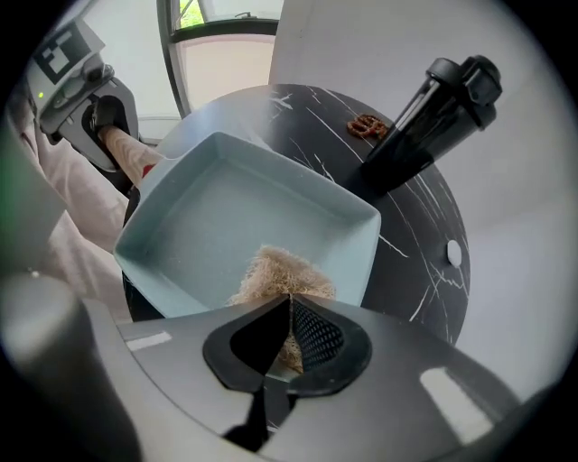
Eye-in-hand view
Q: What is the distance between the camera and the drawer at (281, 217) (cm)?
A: Not found.
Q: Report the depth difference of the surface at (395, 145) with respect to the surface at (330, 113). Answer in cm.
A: -10.8
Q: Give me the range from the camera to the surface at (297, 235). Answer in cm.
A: 13.7
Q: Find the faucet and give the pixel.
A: Faucet not found.
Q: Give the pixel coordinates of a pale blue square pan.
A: (226, 203)
